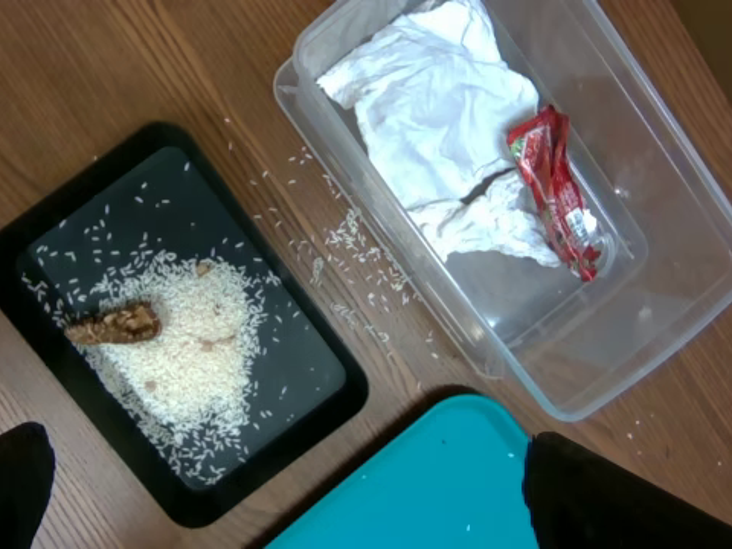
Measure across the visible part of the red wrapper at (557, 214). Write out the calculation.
True size: about 12.3 cm
Edges: (535, 118), (571, 269)
Size in pixels = sqrt((571 - 535)^2 + (269 - 118)^2) = 155 px
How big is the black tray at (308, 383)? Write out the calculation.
True size: about 28.8 cm
Edges: (66, 185), (280, 469)
Size in pixels = sqrt((280 - 66)^2 + (469 - 185)^2) = 356 px
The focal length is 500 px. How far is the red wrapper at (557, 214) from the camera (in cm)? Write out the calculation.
Depth = focal length * true size / size in pixels = 500 * 12.3 / 155 = 39.7 cm
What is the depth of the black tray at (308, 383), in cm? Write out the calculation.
Depth = focal length * true size / size in pixels = 500 * 28.8 / 356 = 40.4 cm
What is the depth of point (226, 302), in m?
0.405
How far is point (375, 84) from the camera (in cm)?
37.3
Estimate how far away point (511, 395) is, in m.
0.433
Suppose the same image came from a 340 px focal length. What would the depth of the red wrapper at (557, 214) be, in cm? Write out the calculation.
Depth = focal length * true size / size in pixels = 340 * 12.3 / 155 = 27.0 cm
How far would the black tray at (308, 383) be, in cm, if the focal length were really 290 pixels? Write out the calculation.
Depth = focal length * true size / size in pixels = 290 * 28.8 / 356 = 23.5 cm
